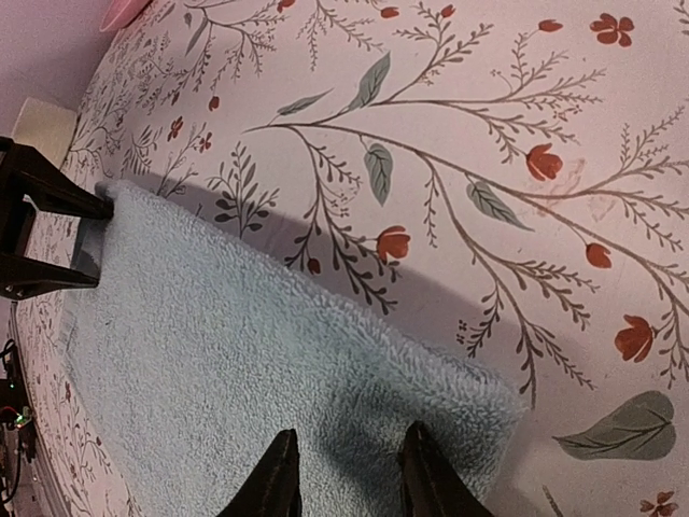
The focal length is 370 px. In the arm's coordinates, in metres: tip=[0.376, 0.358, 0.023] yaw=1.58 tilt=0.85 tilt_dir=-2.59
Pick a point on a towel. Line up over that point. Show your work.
Towel: pixel (205, 349)
Spot straight below the gripper: (365, 437)
Error right in the picture ≈ -0.071 m
Error up in the picture ≈ 0.028 m
Picture right, in the arm's axes = (cos(yaw), sin(yaw)) = (cos(1.58), sin(1.58)) = (-0.009, 1.000)
Picture up, in the arm's axes = (-sin(yaw), cos(yaw)) = (-1.000, -0.009)
Move = error right * picture right + error up * picture up = -0.071 * (-0.009, 1.000) + 0.028 * (-1.000, -0.009) = (-0.027, -0.071) m
Goal = tip + move = (0.376, 0.358) + (-0.027, -0.071) = (0.349, 0.287) m
Distance to move = sqrt((-0.027)^2 + (-0.071)^2) = 0.076 m
Lined up already (within 0.02 m)? 0.076 >= 0.02, so no
